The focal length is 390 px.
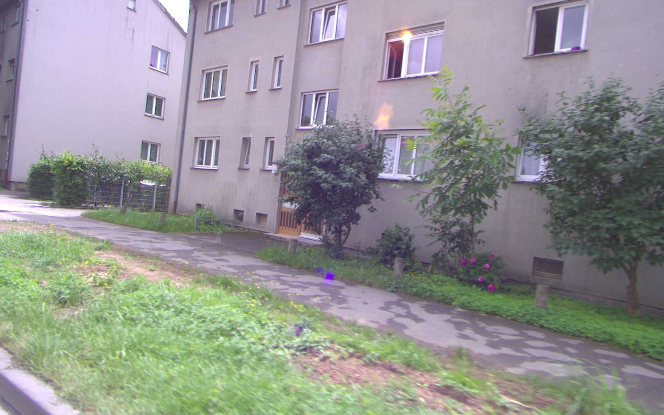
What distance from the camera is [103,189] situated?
16.8 m

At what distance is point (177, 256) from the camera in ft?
26.1

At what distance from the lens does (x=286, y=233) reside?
12539mm

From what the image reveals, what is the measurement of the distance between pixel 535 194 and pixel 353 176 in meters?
3.87

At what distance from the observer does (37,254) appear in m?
6.37

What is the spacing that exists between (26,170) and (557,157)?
22985mm

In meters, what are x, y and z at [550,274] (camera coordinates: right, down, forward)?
(4.58, 1.35, 8.12)

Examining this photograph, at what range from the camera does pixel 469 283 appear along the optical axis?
7.49 meters

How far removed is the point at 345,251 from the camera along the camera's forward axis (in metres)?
11.1

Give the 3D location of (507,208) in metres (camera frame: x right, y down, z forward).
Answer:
(3.82, 0.02, 8.48)

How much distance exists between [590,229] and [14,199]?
20512mm

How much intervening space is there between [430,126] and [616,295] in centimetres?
473

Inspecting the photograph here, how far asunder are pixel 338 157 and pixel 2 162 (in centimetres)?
2071

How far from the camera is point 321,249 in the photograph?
35.4 feet

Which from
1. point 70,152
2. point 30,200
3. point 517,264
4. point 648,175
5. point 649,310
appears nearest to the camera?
point 648,175

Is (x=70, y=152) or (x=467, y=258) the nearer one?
(x=467, y=258)

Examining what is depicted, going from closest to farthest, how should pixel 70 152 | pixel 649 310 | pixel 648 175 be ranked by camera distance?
1. pixel 648 175
2. pixel 649 310
3. pixel 70 152

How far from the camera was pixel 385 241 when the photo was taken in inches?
338

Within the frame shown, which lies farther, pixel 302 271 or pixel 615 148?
pixel 302 271

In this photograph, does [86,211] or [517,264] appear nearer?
[517,264]

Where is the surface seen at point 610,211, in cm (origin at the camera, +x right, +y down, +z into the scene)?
(395, 6, 548)

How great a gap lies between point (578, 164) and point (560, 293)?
339cm

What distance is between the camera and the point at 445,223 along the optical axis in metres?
8.73
